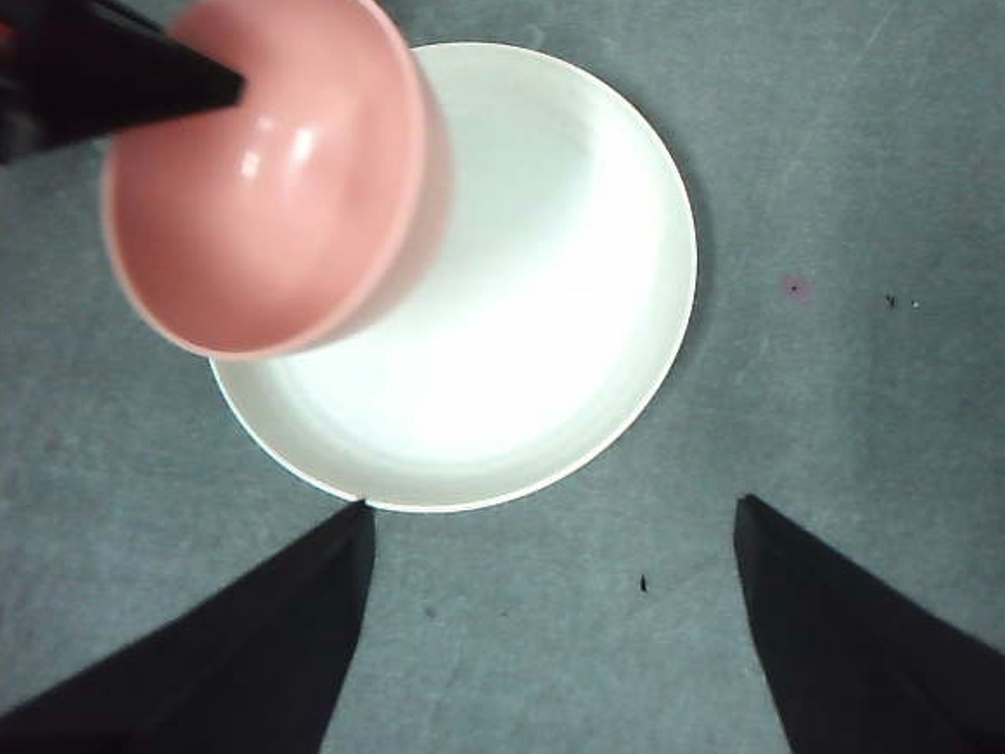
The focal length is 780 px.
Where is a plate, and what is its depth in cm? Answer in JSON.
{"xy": [538, 287], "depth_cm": 32.7}
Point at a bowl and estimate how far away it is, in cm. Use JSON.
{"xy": [270, 166], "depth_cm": 27.3}
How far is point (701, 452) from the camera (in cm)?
30.6
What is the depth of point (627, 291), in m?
0.32
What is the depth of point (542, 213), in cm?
33.8
